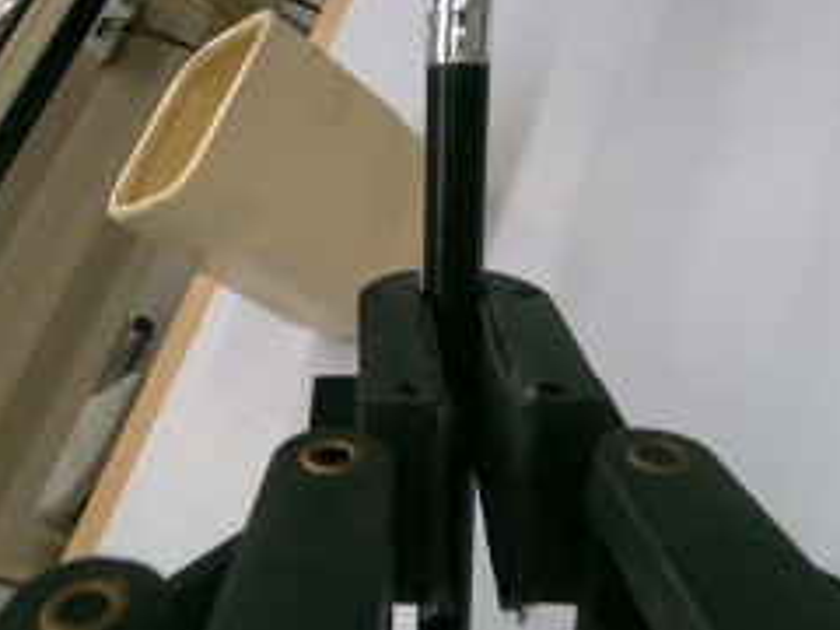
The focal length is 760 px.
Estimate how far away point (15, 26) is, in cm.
151.5
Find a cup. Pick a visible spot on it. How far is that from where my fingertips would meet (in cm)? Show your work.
Where the fingertips would meet: at (433, 343), depth: about 11.4 cm
Cup: at (271, 180), depth: about 25.4 cm
Ahead = object depth - fingertip depth = 25.4 - 11.4 = 14.0 cm
Right of the fingertips: about -4.2 cm
Down from the fingertips: about -4.5 cm
Straight-line distance = sqrt(ahead^2 + right^2 + down^2) = sqrt(14.0^2 + (-4.2)^2 + (-4.5)^2) = 15.3 cm
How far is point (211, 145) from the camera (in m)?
0.241
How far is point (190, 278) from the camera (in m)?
2.281
